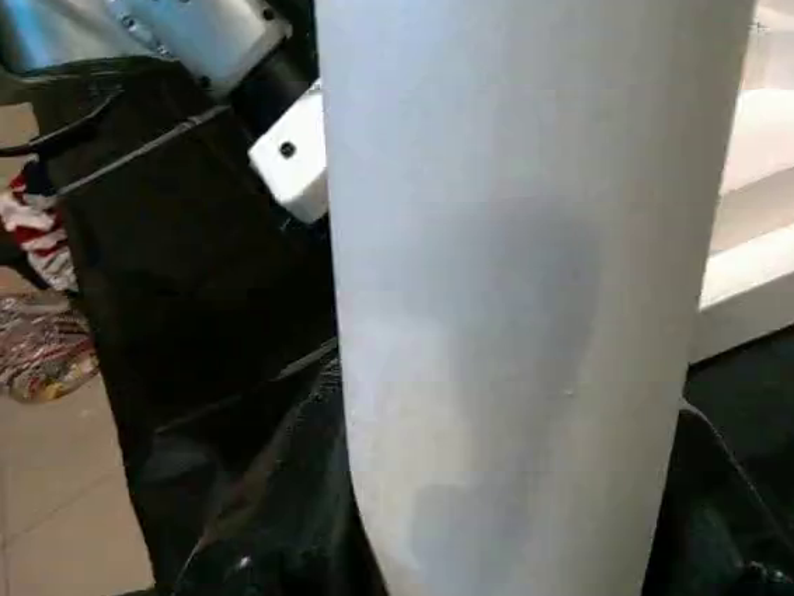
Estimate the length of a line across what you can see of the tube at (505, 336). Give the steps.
True size ≈ 4.0 cm
Edge pixels: (340, 336), (690, 336)
Size in pixels = 690 - 340 = 350 px
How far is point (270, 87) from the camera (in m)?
0.216
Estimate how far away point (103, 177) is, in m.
0.457
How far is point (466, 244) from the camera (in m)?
0.052
